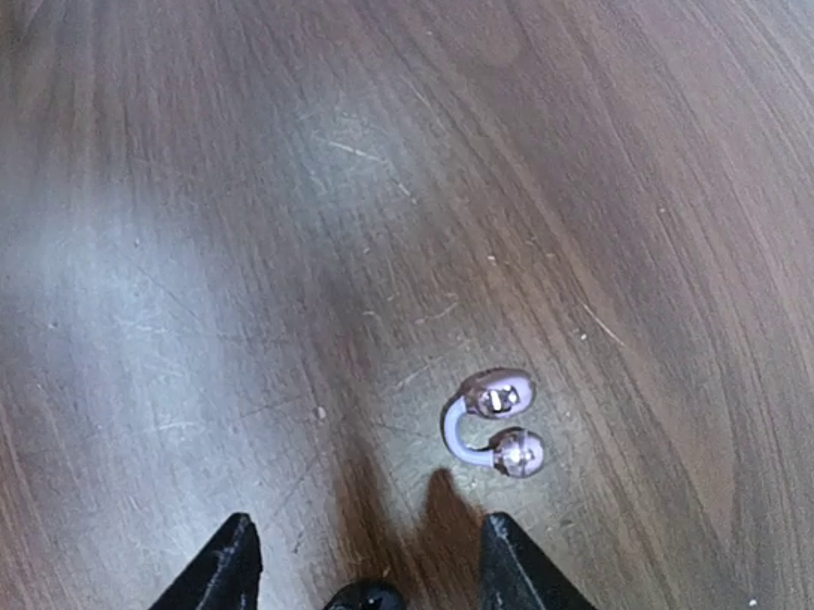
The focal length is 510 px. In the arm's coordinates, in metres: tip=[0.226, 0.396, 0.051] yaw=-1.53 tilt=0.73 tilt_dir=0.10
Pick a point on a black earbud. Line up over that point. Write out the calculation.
Black earbud: at (373, 604)
Spot straight below the gripper: (376, 512)
Gap right in the image: about -0.001 m
Gap up in the image: about -0.024 m
Image right, in the arm's axes = (cos(yaw), sin(yaw)) = (cos(-1.53), sin(-1.53)) = (0.041, -0.999)
Image up, in the arm's axes = (-sin(yaw), cos(yaw)) = (0.999, 0.041)
Move = gap right * image right + gap up * image up = -0.001 * (0.041, -0.999) + (-0.024) * (0.999, 0.041) = (-0.024, 0.000) m
New position = tip + move = (0.226, 0.396) + (-0.024, 0.000) = (0.202, 0.396) m
Length of the move = sqrt((-0.024)^2 + 0.000^2) = 0.024 m
Lined up before moving (within 0.02 m)? 0.024 >= 0.02, so no
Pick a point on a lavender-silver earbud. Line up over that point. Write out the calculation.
Lavender-silver earbud: at (519, 454)
Spot straight below the gripper: (376, 512)
Gap right in the image: about 0.040 m
Gap up in the image: about 0.015 m
Image right, in the arm's axes = (cos(yaw), sin(yaw)) = (cos(-1.53), sin(-1.53)) = (0.041, -0.999)
Image up, in the arm's axes = (-sin(yaw), cos(yaw)) = (0.999, 0.041)
Move = gap right * image right + gap up * image up = 0.040 * (0.041, -0.999) + 0.015 * (0.999, 0.041) = (0.017, -0.039) m
New position = tip + move = (0.226, 0.396) + (0.017, -0.039) = (0.243, 0.357) m
Length of the move = sqrt(0.017^2 + (-0.039)^2) = 0.043 m
Lined up before moving (within 0.02 m)? 0.043 >= 0.02, so no
